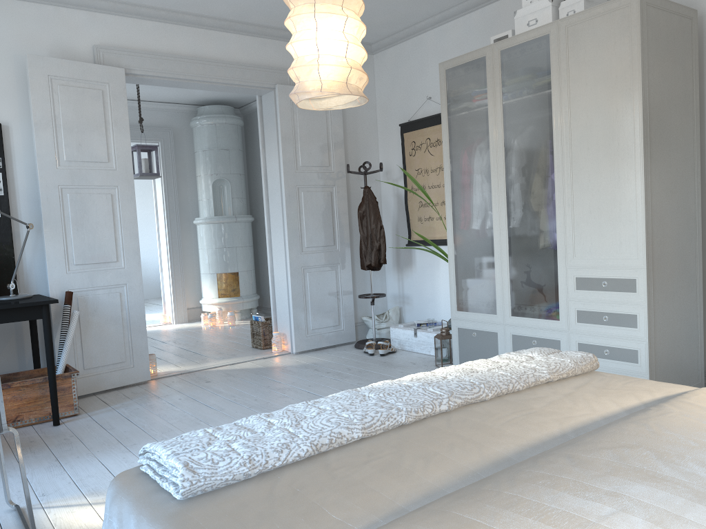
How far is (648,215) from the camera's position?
317cm

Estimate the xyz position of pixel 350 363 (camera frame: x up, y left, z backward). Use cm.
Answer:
(-71, 2, -491)

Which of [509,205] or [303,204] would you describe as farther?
[509,205]

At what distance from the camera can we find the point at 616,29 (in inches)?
125

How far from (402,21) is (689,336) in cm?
341

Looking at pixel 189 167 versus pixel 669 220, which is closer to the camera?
pixel 669 220

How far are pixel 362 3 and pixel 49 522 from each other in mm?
2399

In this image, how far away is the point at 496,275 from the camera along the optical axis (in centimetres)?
398

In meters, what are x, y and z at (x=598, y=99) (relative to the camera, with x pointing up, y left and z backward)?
(0.95, -1.33, -3.30)

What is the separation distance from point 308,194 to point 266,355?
1.47 m

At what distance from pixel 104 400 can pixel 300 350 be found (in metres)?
1.76

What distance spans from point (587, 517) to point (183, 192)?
763 centimetres

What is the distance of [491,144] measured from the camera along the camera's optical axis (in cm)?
391

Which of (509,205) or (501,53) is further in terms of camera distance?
(501,53)

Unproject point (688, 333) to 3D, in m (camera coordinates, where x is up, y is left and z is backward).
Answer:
(-0.33, -1.90, -3.46)

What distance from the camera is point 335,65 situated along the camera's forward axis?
2.38 metres

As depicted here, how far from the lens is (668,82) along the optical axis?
3.26 m

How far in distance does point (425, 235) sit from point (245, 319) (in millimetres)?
3284

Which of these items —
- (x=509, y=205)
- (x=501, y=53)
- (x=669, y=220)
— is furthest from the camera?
(x=501, y=53)

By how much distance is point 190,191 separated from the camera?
802 cm

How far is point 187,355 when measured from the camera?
5.66 m

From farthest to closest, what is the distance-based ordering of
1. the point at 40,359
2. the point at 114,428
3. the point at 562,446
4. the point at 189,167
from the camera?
the point at 189,167 > the point at 40,359 > the point at 114,428 > the point at 562,446

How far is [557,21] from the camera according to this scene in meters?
3.45
